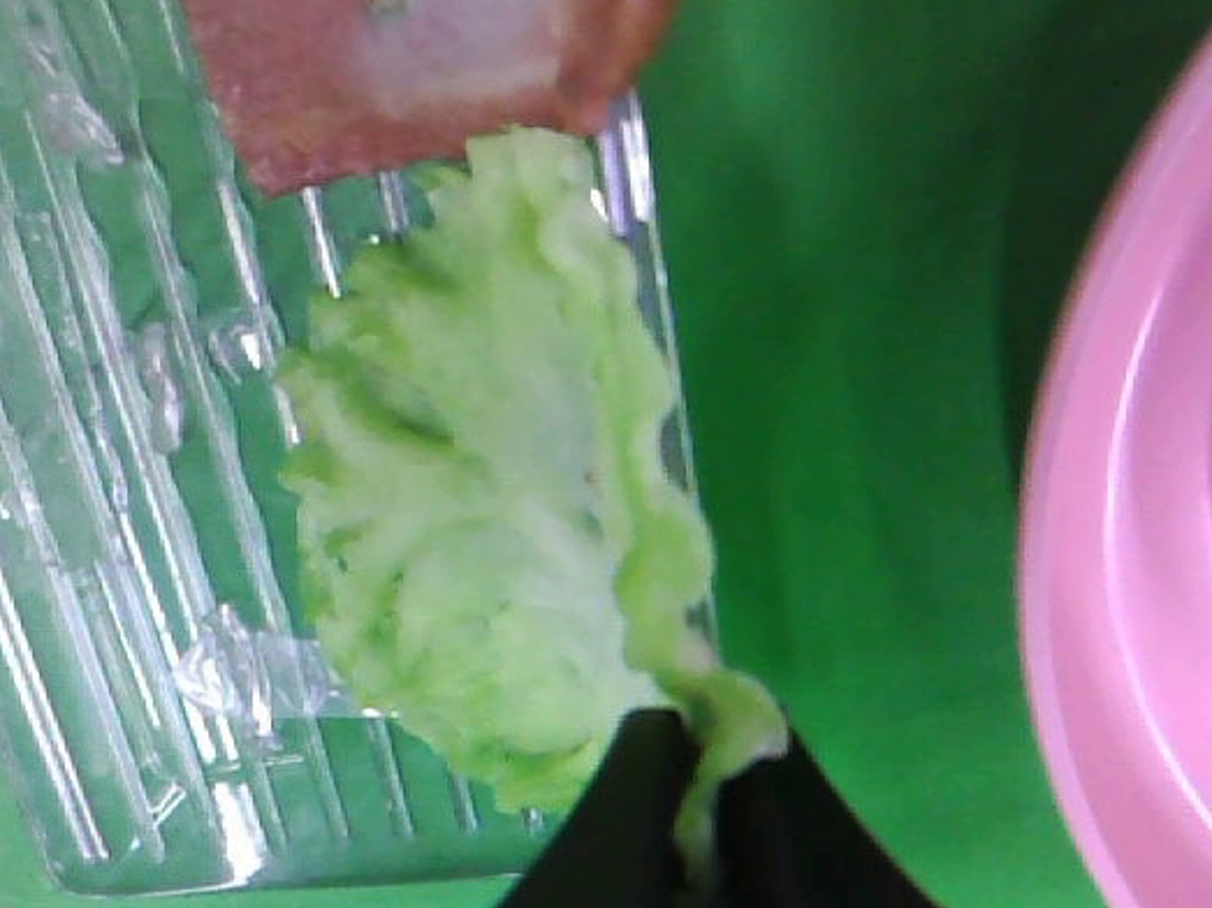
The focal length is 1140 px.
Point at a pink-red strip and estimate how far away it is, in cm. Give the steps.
Position in the image: (402, 75)
Edge pixels: (209, 90), (629, 90)
Apparent size = 629 - 209 = 420 px
True size ≈ 5.4 cm
Distance from the camera = focal length · true size / apparent size = 1140 · 5.4 / 420 = 14.7 cm
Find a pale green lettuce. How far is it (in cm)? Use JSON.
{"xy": [480, 506], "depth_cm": 15.1}
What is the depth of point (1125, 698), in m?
0.15
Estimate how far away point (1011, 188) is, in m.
0.15
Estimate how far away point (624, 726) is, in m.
0.11
